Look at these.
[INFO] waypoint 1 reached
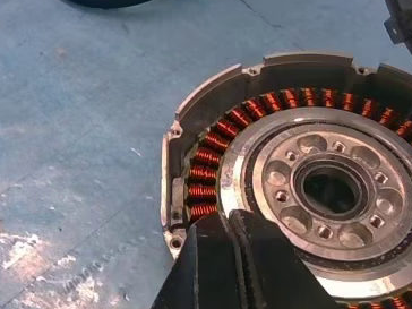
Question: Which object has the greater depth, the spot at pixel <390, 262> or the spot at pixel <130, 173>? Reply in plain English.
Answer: Looks like the spot at pixel <130, 173>.

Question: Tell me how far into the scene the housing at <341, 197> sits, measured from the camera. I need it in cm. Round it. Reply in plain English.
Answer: 14 cm from the camera.

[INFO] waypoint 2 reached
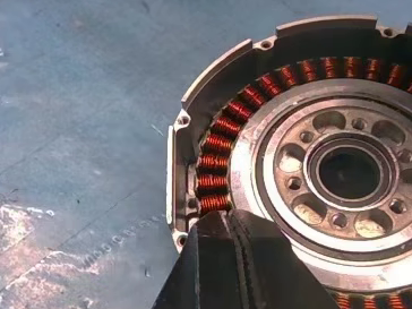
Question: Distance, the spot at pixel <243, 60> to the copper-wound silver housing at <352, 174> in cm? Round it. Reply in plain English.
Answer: It comes to 4 cm.

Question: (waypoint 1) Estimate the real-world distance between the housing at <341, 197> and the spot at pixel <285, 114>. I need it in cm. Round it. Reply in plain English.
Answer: About 3 cm apart.

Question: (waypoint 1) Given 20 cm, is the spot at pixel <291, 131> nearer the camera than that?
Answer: Yes.

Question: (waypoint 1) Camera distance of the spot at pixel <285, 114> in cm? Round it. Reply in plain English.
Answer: Close to 15 cm.

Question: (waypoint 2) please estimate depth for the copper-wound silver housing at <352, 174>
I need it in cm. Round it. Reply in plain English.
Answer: Depth: 12 cm.

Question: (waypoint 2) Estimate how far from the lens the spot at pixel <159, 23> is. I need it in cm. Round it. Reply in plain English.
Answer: Around 19 cm.

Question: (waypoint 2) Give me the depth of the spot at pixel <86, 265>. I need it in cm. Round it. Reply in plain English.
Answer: The depth is 13 cm.

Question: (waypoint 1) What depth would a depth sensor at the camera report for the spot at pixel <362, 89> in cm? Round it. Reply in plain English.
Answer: Close to 16 cm.

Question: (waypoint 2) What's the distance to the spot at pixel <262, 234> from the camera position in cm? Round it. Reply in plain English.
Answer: The camera is 8 cm from the spot at pixel <262, 234>.

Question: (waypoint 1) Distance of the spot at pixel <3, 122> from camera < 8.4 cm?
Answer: No.

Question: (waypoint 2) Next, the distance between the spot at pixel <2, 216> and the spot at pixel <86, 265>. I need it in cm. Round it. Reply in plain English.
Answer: It's about 3 cm.

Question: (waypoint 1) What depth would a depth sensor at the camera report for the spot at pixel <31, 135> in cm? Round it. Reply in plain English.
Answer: The spot at pixel <31, 135> sits about 16 cm away.

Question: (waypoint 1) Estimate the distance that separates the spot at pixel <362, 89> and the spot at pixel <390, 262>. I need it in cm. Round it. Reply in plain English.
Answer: They're about 6 cm apart.

